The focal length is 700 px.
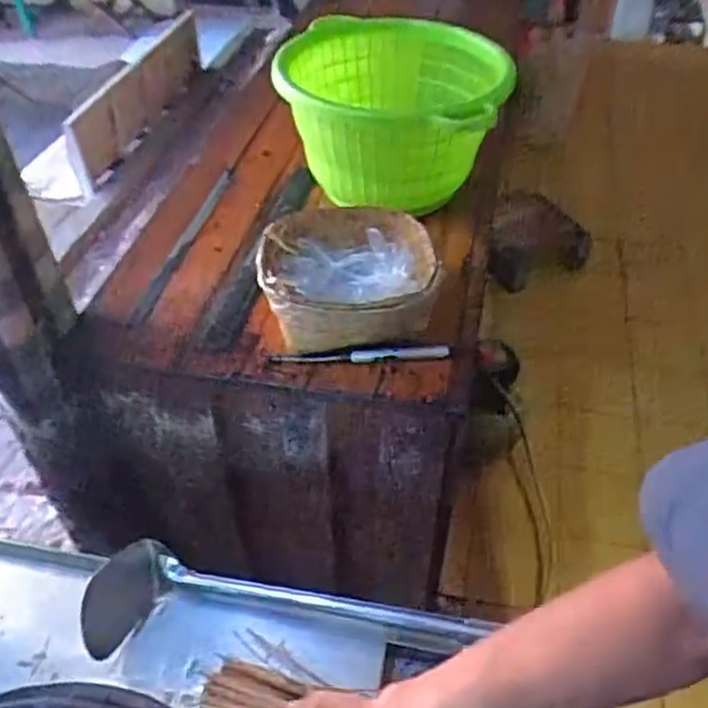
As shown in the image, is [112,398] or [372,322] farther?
[112,398]

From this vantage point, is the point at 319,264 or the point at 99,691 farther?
the point at 319,264

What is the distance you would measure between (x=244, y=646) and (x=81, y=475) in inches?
17.88

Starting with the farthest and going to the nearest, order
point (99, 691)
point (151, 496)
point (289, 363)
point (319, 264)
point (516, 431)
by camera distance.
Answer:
point (516, 431)
point (151, 496)
point (319, 264)
point (289, 363)
point (99, 691)

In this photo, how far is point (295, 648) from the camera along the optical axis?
762 millimetres

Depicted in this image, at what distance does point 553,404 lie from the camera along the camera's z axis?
5.687 feet

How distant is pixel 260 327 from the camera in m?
0.903

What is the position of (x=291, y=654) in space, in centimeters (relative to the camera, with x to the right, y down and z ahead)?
(-6.8, 32.9, 76.0)

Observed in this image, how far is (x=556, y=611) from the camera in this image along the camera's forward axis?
470 millimetres

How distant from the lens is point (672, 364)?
1.825m

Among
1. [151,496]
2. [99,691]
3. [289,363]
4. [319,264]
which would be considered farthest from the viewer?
[151,496]

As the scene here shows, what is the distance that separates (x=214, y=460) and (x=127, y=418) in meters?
0.142

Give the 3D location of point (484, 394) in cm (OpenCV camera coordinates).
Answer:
(31.5, 9.7, 167.9)

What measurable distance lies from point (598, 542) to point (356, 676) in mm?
1143

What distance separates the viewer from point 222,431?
976 mm

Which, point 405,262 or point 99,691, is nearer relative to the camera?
point 99,691

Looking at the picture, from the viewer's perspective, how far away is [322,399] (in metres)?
0.885

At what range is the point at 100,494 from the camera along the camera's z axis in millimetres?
1103

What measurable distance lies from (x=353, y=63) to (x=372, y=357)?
56.2 centimetres

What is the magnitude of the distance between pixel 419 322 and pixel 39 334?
0.481 meters

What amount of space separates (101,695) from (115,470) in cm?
39.4

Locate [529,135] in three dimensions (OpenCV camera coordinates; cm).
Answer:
(47.5, -59.1, 188.2)

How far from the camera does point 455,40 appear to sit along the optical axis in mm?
1100
